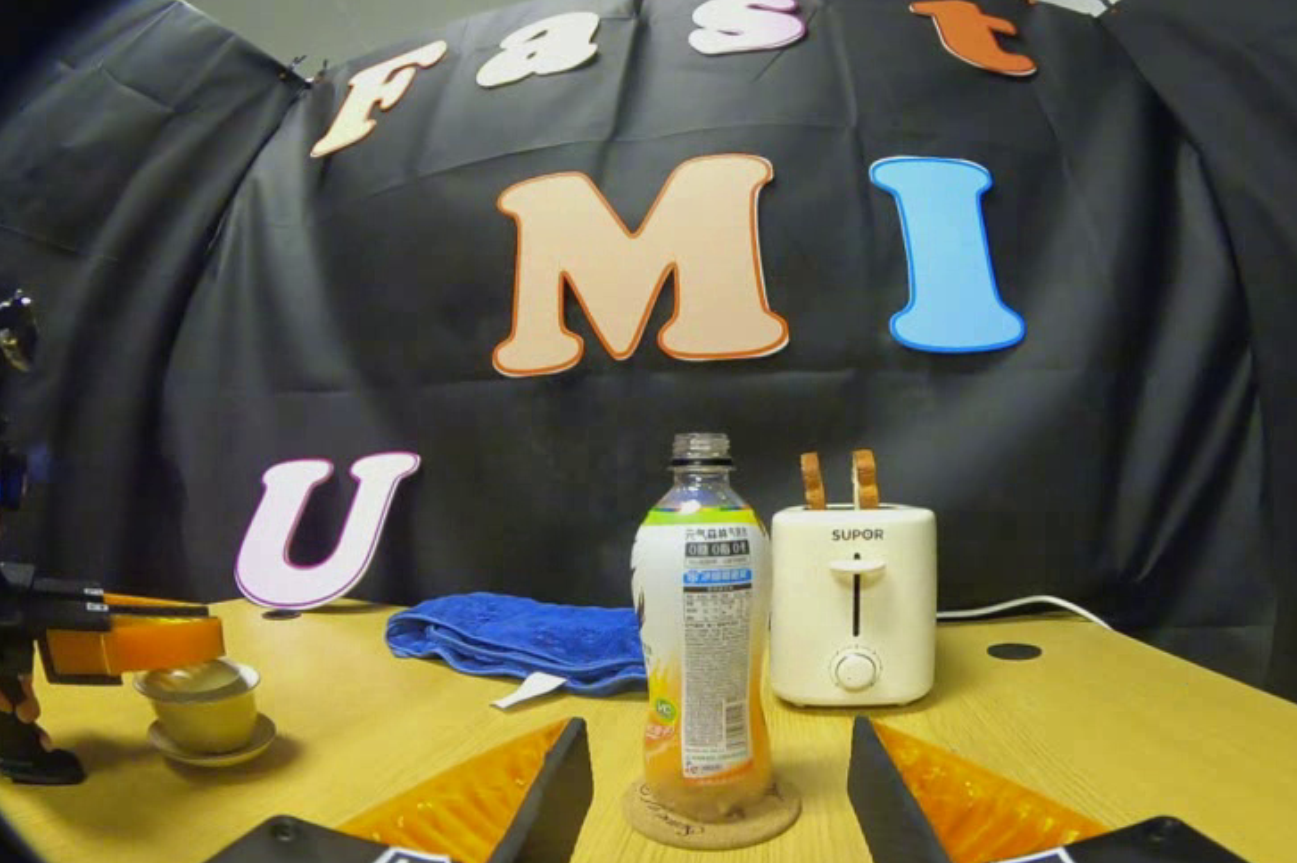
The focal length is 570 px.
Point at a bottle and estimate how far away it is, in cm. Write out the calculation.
Position in the image: (703, 546)
Edge pixels: (640, 628), (766, 626)
Apparent size = sqrt((766 - 640)^2 + (628 - 626)^2) = 126 px
Actual size: about 5.8 cm
Depth = focal length * actual size / apparent size = 570 * 5.8 / 126 = 26.2 cm
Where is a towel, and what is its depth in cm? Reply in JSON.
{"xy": [505, 635], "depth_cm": 53.0}
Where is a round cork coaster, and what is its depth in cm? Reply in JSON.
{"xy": [775, 810], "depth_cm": 26.5}
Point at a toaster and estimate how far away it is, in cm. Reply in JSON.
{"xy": [853, 555], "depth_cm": 40.6}
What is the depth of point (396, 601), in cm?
80.1
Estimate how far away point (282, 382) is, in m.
0.796
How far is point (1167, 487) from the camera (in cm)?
60.3
